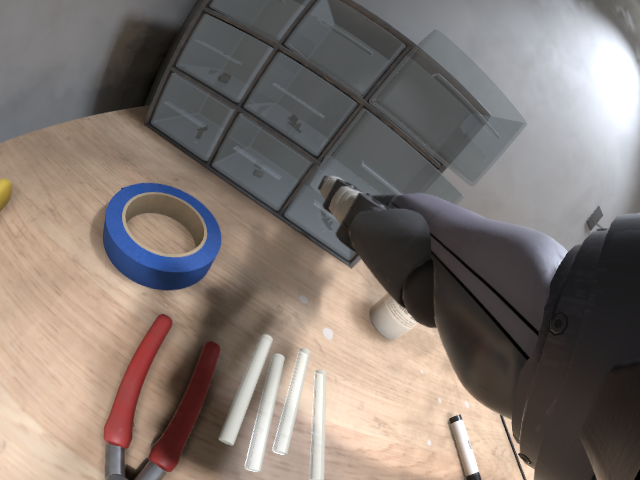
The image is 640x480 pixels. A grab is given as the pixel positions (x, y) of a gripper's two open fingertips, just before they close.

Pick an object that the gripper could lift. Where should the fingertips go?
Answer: [[97, 212], [136, 227]]

